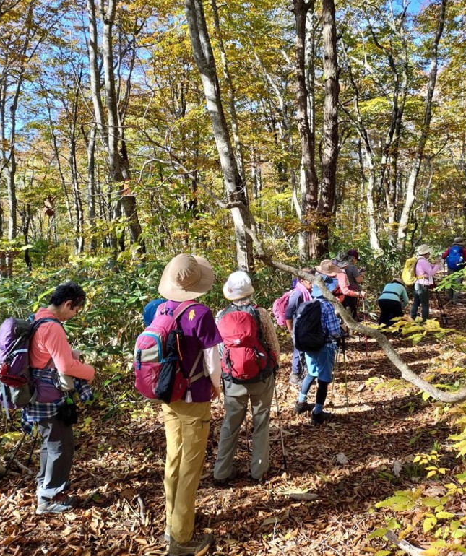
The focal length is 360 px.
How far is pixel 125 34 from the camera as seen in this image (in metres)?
10.8

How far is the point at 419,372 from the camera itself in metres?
5.74

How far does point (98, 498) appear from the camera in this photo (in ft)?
10.5

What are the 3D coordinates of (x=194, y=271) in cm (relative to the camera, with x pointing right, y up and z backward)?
(-29, 5, -269)

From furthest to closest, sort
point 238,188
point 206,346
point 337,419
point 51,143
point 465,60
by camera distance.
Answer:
1. point 51,143
2. point 465,60
3. point 238,188
4. point 337,419
5. point 206,346

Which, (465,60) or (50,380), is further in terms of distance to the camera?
(465,60)

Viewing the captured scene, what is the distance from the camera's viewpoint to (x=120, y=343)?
5.02 m

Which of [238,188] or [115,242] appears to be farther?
[115,242]

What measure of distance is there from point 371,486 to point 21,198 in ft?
71.6

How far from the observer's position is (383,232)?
611 inches

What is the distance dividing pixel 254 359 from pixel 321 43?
16331 mm

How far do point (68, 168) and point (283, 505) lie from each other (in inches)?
999

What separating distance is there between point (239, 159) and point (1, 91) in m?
8.42

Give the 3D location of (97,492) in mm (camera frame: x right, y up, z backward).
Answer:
(-1266, -1997, -3300)

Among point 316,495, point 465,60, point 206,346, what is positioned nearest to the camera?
point 206,346

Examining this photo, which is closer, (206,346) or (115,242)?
(206,346)

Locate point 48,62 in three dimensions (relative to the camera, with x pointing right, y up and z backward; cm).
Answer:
(-785, 915, -1517)

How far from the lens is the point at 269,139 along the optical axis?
1461 centimetres

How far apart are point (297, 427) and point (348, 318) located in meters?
3.36

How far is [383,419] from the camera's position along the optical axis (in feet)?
15.2

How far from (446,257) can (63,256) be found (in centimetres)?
1672

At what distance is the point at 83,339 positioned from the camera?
480 cm

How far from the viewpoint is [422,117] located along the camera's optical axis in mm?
14798
